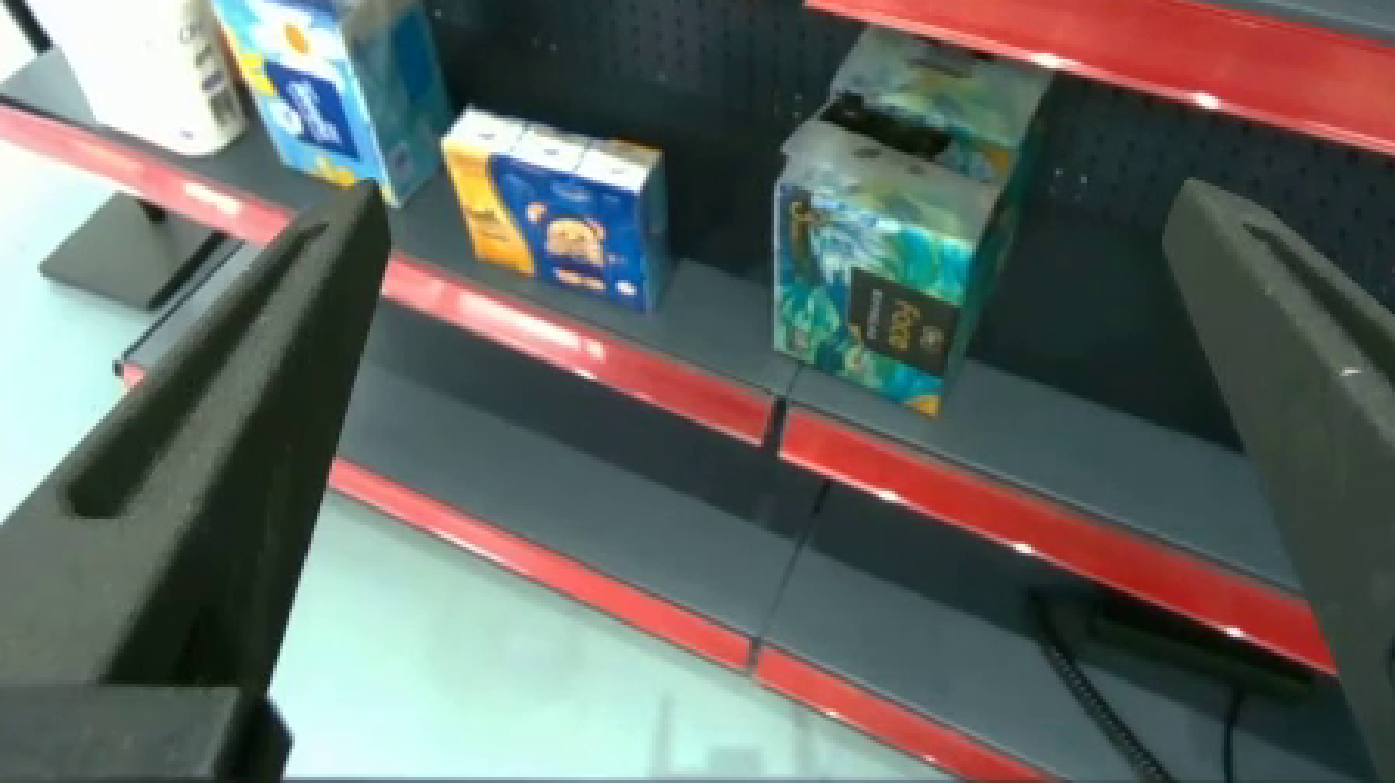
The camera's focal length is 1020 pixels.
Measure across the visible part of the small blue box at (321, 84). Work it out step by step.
Actual size ≈ 15.3 cm
Opposite edges: (256, 103), (433, 53)
Size in pixels = √((433 - 256)² + (103 - 53)²) = 184 px
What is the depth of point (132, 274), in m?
1.468
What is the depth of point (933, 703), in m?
0.934
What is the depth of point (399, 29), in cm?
78.8
